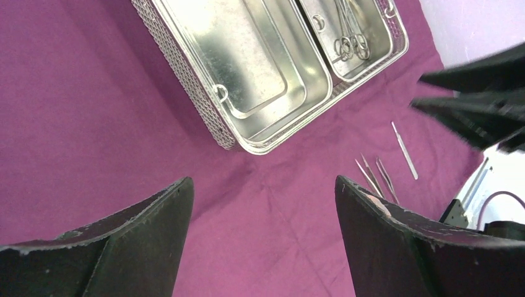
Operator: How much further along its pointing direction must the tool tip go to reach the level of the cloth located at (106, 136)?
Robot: roughly 9.1 cm
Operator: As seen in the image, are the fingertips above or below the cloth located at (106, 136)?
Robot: below
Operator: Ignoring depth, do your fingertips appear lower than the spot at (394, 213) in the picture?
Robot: no
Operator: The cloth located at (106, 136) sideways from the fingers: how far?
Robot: left 15.0 cm
